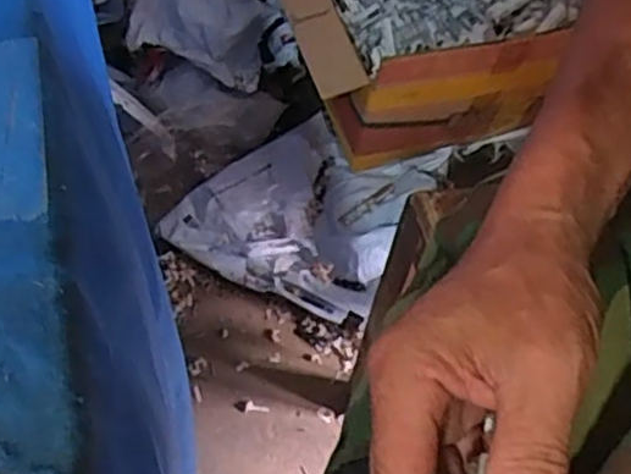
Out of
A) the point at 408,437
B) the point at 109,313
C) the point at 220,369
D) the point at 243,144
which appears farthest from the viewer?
the point at 243,144

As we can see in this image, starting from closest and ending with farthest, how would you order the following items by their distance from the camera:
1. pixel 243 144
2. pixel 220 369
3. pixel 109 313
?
pixel 109 313 → pixel 220 369 → pixel 243 144

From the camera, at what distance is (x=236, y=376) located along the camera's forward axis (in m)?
0.947

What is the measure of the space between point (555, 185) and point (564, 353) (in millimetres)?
76

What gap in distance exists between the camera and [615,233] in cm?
33.2

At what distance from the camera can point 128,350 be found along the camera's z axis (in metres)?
0.369

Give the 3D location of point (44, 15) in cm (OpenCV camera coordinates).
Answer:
(-15.3, -12.6, 40.4)

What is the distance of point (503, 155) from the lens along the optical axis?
1124 millimetres

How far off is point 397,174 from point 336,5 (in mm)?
256

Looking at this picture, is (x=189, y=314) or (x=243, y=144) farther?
(x=243, y=144)

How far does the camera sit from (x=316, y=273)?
1003 millimetres

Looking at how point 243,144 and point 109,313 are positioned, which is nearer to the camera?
point 109,313

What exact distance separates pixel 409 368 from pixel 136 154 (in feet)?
2.602

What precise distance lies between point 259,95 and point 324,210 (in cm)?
18.6

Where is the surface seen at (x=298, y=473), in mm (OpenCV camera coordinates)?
(-23, 284, 899)

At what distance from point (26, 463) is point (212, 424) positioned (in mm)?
661

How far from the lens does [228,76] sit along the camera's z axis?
1047 mm

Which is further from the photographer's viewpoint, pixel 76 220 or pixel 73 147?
pixel 73 147

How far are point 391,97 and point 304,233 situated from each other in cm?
22.4

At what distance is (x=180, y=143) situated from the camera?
3.464 feet

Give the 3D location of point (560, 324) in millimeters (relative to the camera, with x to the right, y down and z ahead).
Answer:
(82, 30, 266)

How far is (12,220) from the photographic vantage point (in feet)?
1.052

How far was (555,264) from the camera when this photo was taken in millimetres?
282
